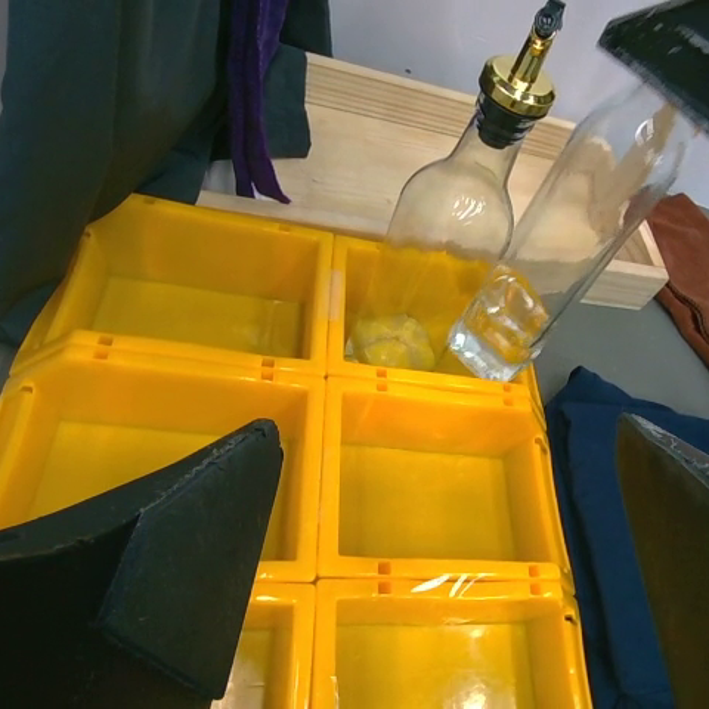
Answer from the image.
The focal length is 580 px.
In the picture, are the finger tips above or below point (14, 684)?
above
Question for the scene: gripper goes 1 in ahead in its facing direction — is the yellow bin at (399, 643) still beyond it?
no
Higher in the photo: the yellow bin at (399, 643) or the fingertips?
the fingertips
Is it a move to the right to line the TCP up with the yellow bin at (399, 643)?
no
